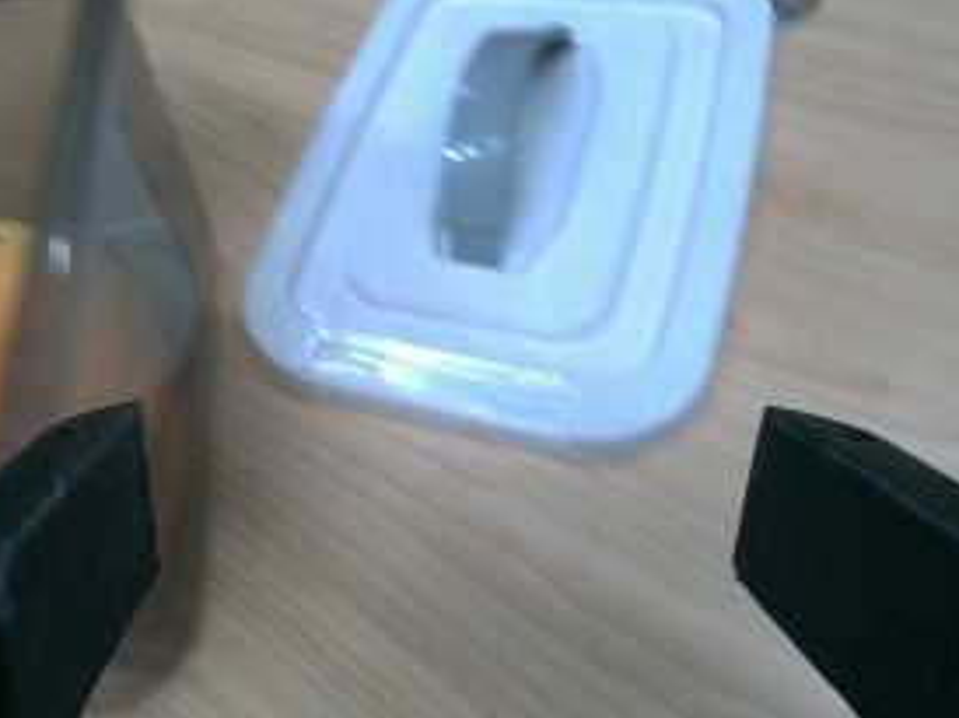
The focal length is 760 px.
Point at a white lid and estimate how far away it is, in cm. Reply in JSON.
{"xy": [547, 351], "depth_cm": 26.7}
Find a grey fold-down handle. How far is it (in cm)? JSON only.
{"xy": [481, 141], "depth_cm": 26.1}
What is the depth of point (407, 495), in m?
0.251
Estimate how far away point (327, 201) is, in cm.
31.7
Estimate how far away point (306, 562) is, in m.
0.246
